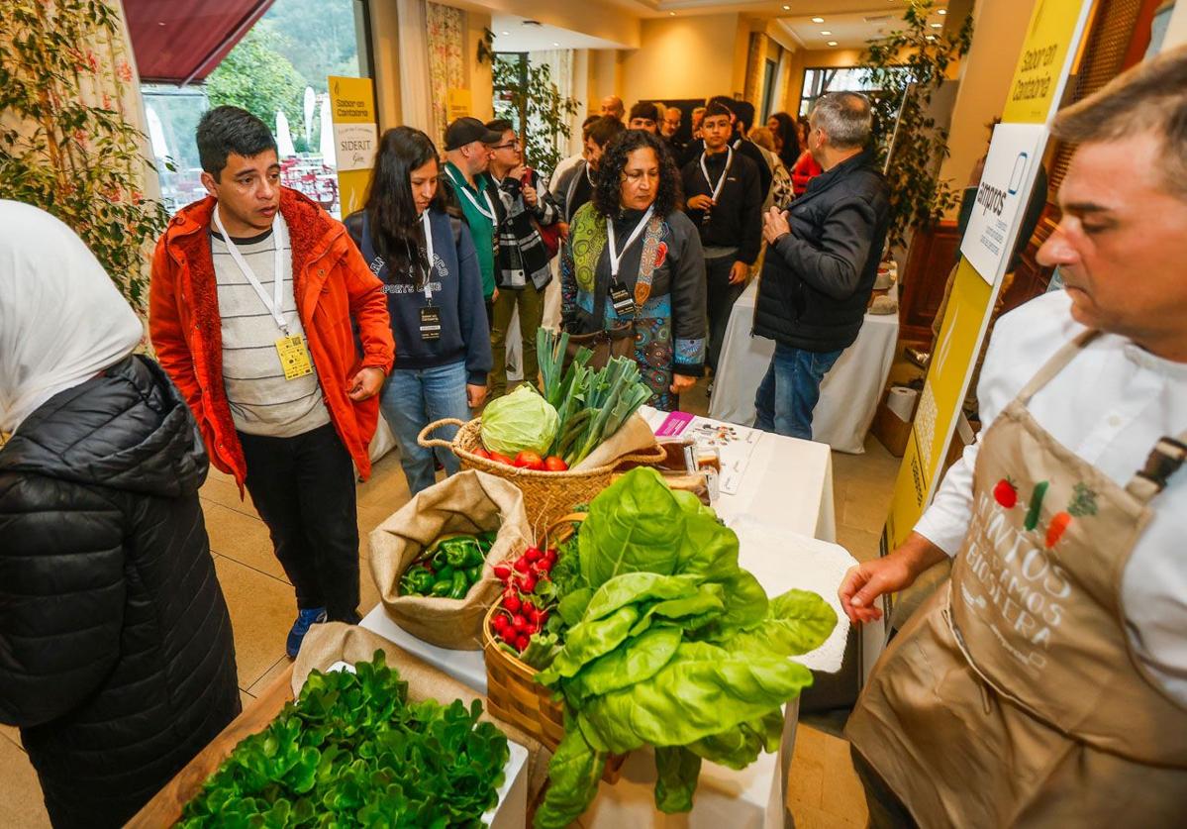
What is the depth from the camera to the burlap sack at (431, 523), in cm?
112.0
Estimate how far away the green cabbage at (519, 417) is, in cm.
139.1
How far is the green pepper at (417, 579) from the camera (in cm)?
111.4
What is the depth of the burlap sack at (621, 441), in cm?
137.8
